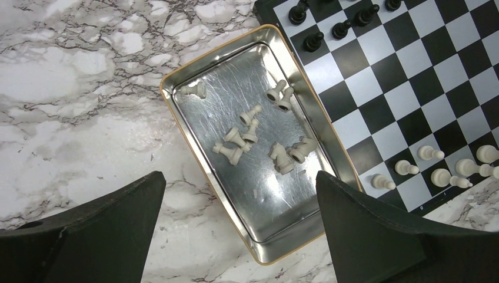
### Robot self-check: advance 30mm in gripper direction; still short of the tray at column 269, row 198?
yes

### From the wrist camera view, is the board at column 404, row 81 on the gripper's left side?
no

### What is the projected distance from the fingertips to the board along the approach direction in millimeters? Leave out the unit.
139

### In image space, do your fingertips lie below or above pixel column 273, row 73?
below

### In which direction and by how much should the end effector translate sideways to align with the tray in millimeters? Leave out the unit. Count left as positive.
-26

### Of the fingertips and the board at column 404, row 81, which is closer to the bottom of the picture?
the fingertips

